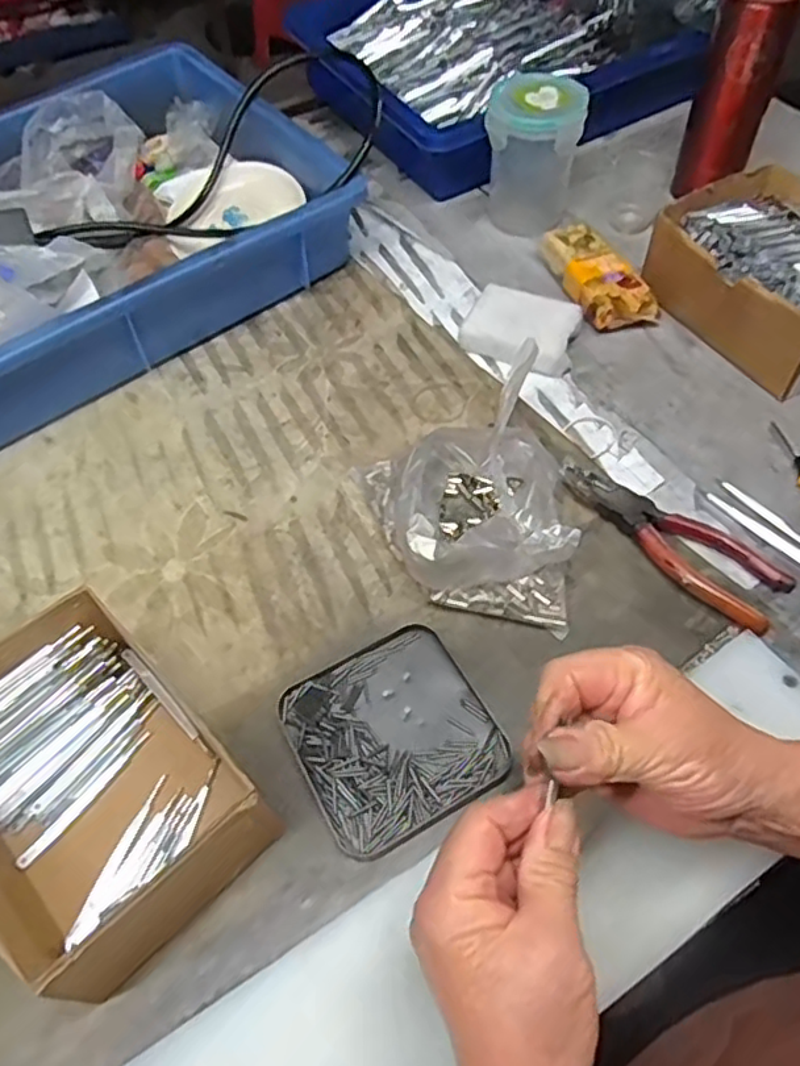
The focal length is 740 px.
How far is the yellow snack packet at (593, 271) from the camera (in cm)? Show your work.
Opposite edges: (558, 227), (636, 326)
Physical span across the view ≈ 10.1 cm
Span in pixels = sqrt((636 - 558)^2 + (326 - 227)^2) = 126 px
Distance = focal length * physical span / span in pixels = 740 * 10.1 / 126 = 59.3 cm
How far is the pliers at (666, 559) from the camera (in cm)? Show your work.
Opposite edges: (571, 465), (773, 591)
Physical span across the view ≈ 14.9 cm
Span in pixels = sqrt((773 - 571)^2 + (591 - 465)^2) = 238 px
Distance = focal length * physical span / span in pixels = 740 * 14.9 / 238 = 46.3 cm
